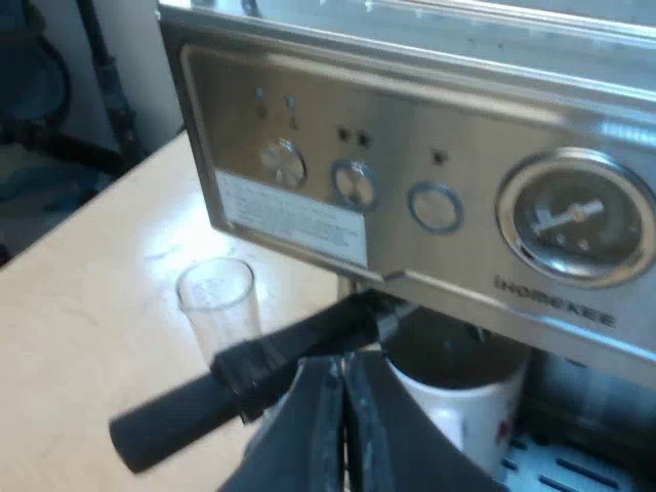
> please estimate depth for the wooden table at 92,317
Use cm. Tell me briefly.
In this image, the depth of the wooden table at 92,317 is roughly 56.1 cm.
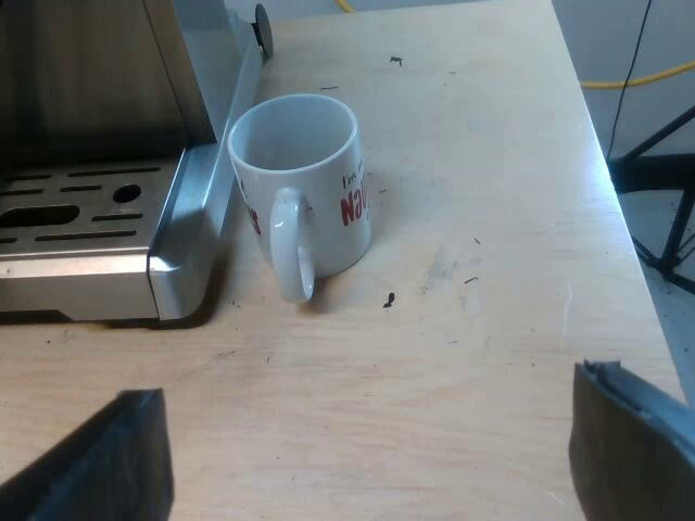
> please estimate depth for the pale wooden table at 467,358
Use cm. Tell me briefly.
In this image, the depth of the pale wooden table at 467,358 is roughly 40.0 cm.
